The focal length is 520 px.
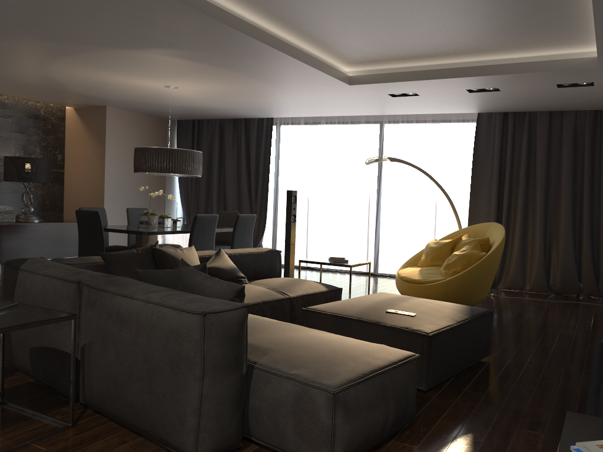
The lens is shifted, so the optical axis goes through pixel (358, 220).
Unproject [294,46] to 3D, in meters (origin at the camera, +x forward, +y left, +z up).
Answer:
(5.08, 0.63, 1.71)

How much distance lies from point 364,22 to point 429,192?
3986mm

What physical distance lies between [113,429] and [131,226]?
4.11m

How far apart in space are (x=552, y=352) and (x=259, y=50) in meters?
3.64

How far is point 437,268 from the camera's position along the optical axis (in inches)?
230

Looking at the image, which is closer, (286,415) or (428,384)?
(286,415)

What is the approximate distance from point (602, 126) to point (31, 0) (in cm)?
634

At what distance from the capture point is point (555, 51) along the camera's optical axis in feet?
16.2

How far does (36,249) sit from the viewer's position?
741 cm

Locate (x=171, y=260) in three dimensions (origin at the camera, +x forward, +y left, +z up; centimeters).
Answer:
(395, 143, -30)

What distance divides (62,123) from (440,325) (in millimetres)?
7660

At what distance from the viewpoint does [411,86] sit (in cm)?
582

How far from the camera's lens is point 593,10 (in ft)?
11.3

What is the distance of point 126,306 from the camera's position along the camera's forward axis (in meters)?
2.51

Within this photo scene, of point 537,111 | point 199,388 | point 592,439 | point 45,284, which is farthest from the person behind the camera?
point 537,111

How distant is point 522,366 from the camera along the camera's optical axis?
3.86m

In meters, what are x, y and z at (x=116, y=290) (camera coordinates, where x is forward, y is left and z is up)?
(2.63, 1.23, -0.35)

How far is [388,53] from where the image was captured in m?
5.26

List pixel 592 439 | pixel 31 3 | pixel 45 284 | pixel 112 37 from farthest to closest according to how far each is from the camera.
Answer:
pixel 112 37 > pixel 31 3 > pixel 45 284 > pixel 592 439

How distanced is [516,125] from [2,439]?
6665mm

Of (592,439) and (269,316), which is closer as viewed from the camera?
(592,439)

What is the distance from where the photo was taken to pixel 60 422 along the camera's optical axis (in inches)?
101

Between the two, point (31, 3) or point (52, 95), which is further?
point (52, 95)
